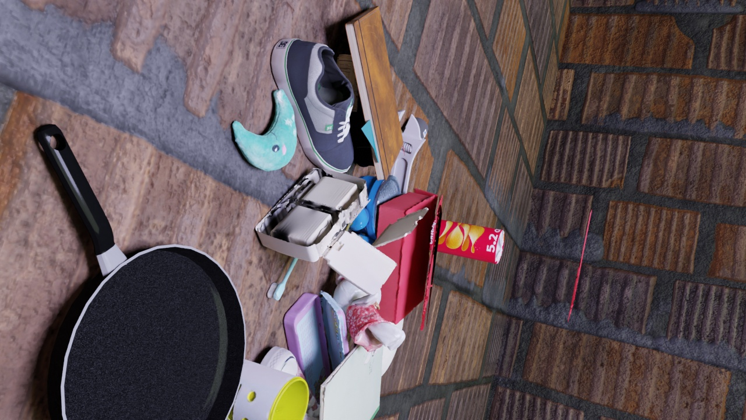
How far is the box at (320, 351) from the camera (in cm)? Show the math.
Edge pixels: (321, 291), (316, 398)
Real span ≈ 17.0 cm
Apparent span = sqrt((321 - 316)^2 + (398 - 291)^2) = 107 px
Focal length ≈ 530 px
Distance from the camera = focal length * real span / apparent span = 530 * 17.0 / 107 = 84.2 cm
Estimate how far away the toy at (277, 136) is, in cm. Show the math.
Edge pixels: (239, 149), (293, 108)
Real span ≈ 8.4 cm
Apparent span = sqrt((293 - 239)^2 + (149 - 108)^2) = 68 px
Distance from the camera = focal length * real span / apparent span = 530 * 8.4 / 68 = 65.5 cm
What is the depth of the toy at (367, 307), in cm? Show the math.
Edge pixels: (340, 272), (383, 345)
Real span ≈ 13.5 cm
Apparent span = sqrt((383 - 340)^2 + (345 - 272)^2) = 85 px
Distance from the camera = focal length * real span / apparent span = 530 * 13.5 / 85 = 84.2 cm
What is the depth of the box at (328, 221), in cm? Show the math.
Edge pixels: (255, 226), (396, 264)
Real span ≈ 19.1 cm
Apparent span = sqrt((396 - 255)^2 + (264 - 226)^2) = 146 px
Distance from the camera = focal length * real span / apparent span = 530 * 19.1 / 146 = 69.3 cm
